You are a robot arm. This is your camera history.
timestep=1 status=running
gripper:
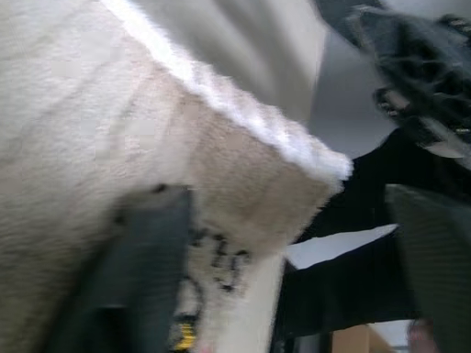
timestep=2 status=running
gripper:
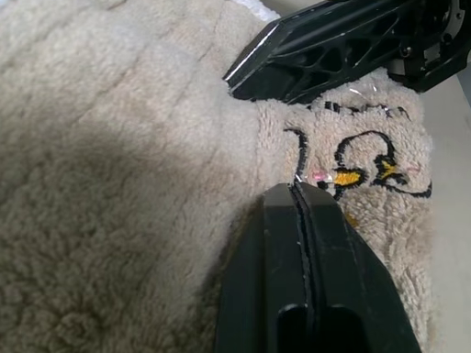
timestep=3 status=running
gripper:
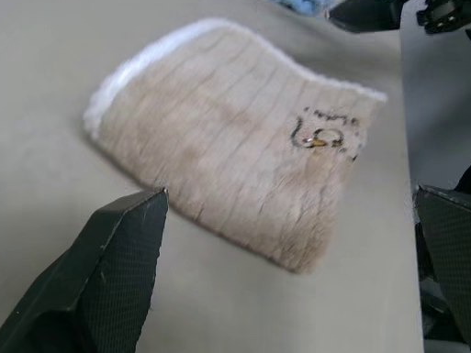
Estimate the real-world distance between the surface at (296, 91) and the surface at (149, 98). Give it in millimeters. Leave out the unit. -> 98
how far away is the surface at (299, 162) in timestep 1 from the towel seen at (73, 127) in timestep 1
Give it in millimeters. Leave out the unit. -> 66
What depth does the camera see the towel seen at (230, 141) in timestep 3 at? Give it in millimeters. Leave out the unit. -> 176
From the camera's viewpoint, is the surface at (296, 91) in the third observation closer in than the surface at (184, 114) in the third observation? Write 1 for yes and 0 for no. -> 0
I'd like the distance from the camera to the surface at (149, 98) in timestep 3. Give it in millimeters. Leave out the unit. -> 179
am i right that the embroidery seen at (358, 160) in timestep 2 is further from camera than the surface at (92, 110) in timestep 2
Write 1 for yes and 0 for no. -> 1
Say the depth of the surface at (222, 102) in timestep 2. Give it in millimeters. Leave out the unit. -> 106
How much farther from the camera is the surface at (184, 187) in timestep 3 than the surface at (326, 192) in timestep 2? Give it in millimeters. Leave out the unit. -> 73
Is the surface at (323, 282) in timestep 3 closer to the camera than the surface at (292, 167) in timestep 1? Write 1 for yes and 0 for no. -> 0
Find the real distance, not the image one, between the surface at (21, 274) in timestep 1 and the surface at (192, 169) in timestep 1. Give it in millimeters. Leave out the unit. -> 53
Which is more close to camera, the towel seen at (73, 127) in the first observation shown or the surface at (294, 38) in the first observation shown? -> towel seen at (73, 127) in the first observation shown
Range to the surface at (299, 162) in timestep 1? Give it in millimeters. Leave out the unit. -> 117
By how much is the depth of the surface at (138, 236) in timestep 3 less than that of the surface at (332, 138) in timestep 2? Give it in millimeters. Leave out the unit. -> 30
